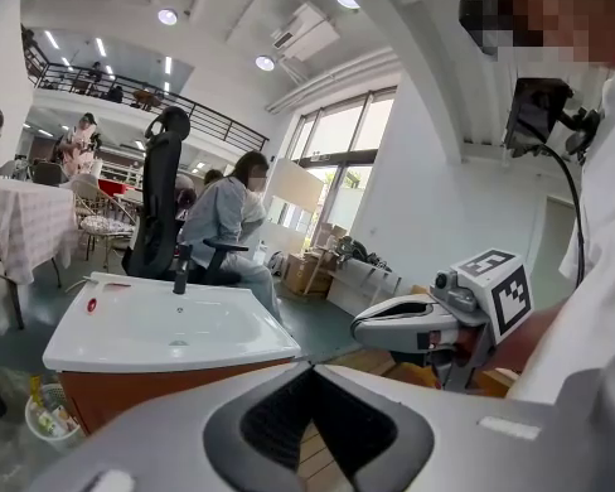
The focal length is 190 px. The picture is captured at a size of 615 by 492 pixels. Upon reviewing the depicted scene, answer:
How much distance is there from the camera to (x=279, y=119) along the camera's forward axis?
6.18 m

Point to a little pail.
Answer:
[48, 416]

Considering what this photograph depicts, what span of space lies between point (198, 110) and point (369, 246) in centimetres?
610.2

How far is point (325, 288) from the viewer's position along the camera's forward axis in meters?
2.94

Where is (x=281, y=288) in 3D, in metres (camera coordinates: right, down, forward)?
(-0.383, 0.618, 2.736)

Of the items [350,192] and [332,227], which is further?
[350,192]

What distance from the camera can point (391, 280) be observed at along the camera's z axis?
2129 mm

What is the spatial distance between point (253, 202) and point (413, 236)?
2.07 meters

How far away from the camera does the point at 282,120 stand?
235.28 inches

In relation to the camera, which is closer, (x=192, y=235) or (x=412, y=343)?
(x=412, y=343)

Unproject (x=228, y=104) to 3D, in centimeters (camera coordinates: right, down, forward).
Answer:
(-240.9, -447.5, 511.5)

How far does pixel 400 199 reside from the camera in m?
2.61

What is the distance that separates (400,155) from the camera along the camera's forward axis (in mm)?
2730

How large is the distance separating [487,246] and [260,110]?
7072mm

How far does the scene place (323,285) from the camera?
2.90 m

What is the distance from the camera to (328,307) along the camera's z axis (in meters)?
2.60

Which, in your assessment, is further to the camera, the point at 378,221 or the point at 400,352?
the point at 378,221

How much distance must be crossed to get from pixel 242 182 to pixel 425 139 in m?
2.82
